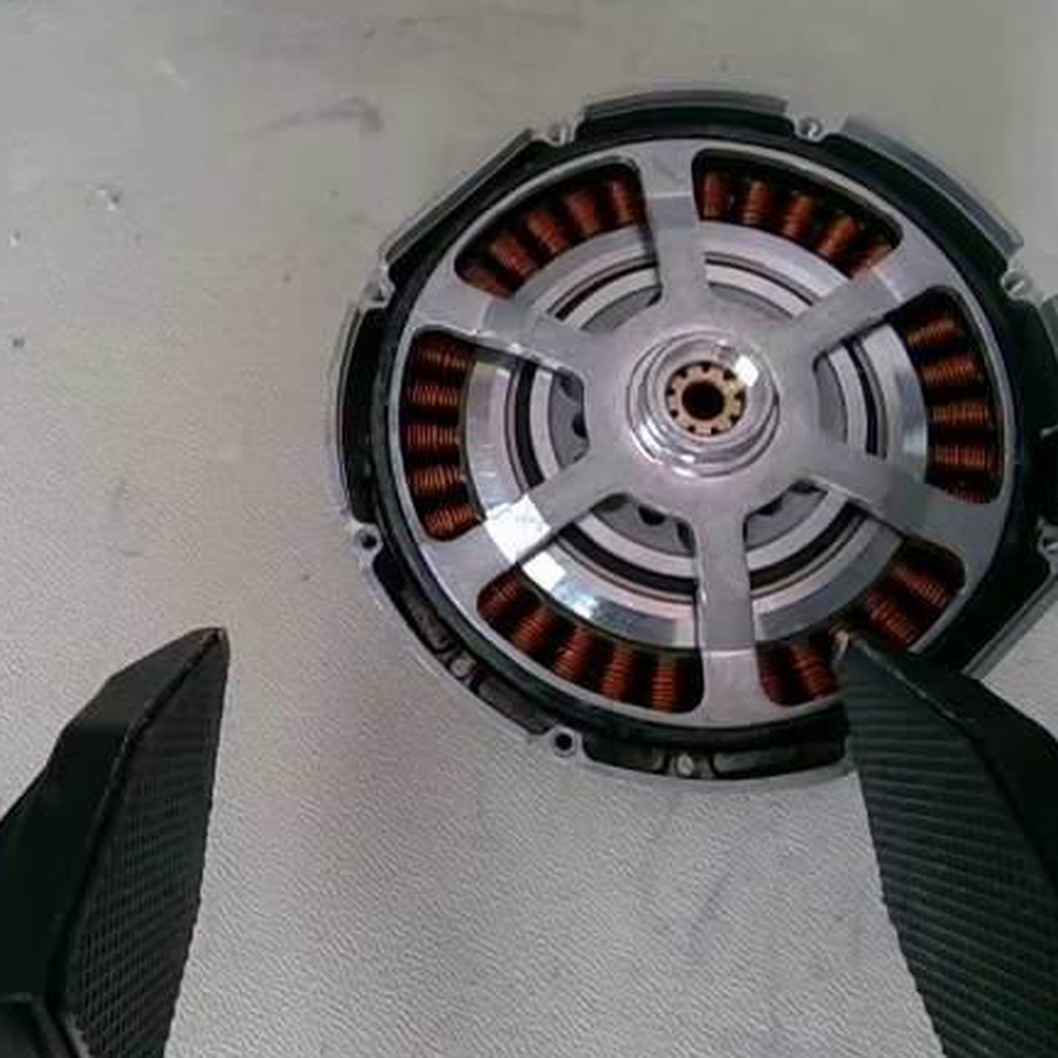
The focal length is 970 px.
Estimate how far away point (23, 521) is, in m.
0.152
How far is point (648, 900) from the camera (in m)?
0.132
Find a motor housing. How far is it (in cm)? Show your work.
Location: (707, 426)
Edges: (423, 650), (994, 213)
Span in pixels = √((994 - 423)² + (650 - 213)²) = 719 px
True span ≈ 8.8 cm
Distance = focal length × true span / span in pixels = 970 × 8.8 / 719 = 11.9 cm
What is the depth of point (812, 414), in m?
0.119
